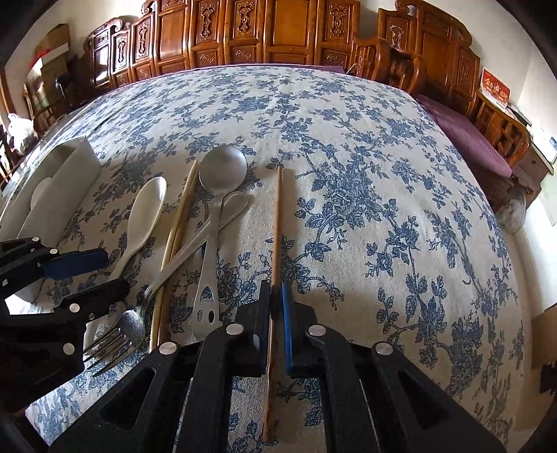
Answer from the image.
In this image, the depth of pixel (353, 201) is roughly 17.0 centimetres.
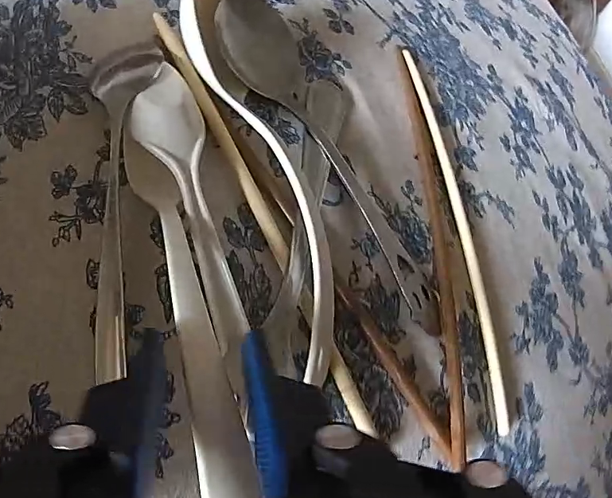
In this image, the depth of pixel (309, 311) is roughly 16.7 centimetres.
